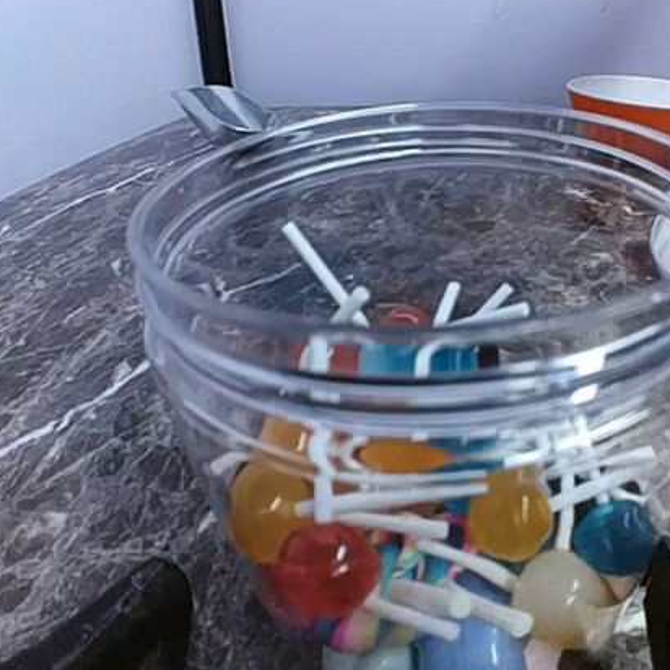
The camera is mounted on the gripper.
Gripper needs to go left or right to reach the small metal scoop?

left

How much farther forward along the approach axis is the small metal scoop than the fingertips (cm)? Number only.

38.8

